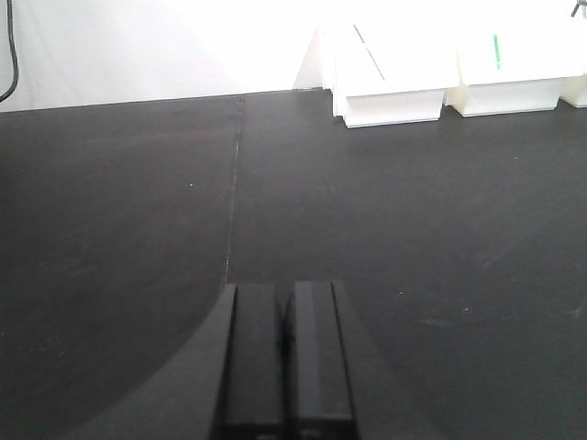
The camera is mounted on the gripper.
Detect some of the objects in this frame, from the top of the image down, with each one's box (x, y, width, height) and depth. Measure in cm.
white plastic bin: [561, 13, 26, 94]; 62.4 cm
white plastic bin: [446, 20, 137, 96]; 58.3 cm

